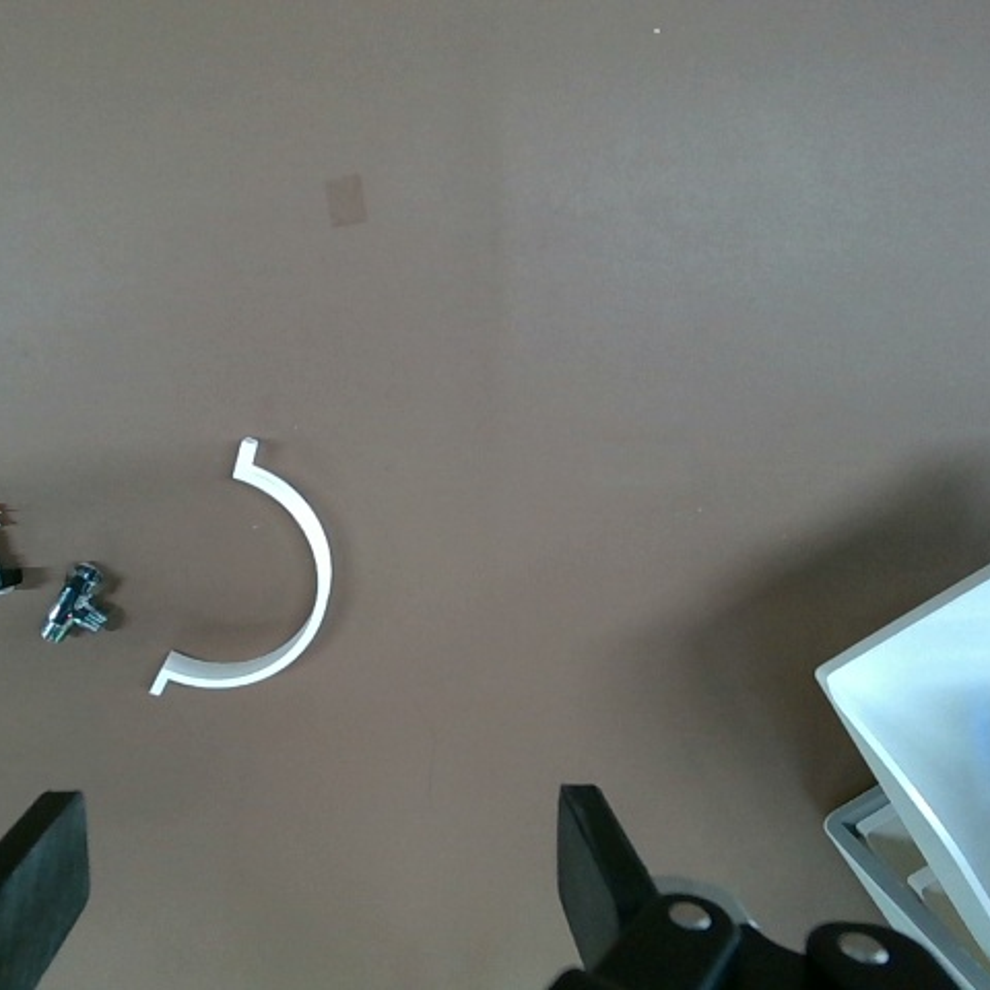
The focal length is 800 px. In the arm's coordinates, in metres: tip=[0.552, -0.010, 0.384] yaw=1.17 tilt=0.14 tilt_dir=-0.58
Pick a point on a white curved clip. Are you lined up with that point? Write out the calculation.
White curved clip: at (180, 669)
Spot straight below the gripper: (376, 466)
Gap right in the picture: about -0.143 m
Gap up in the picture: about -0.142 m
Picture right, in the arm's axes = (cos(yaw), sin(yaw)) = (cos(1.17), sin(1.17)) = (0.390, 0.921)
Picture up, in the arm's axes = (-sin(yaw), cos(yaw)) = (-0.921, 0.390)
Move = gap right * picture right + gap up * picture up = -0.143 * (0.390, 0.921) + (-0.142) * (-0.921, 0.390) = (0.075, -0.187) m
New position = tip + move = (0.552, -0.010) + (0.075, -0.187) = (0.627, -0.197) m
Distance to move = sqrt(0.075^2 + (-0.187)^2) = 0.201 m
Lined up (within 0.02 m)? 0.201 >= 0.02, so no
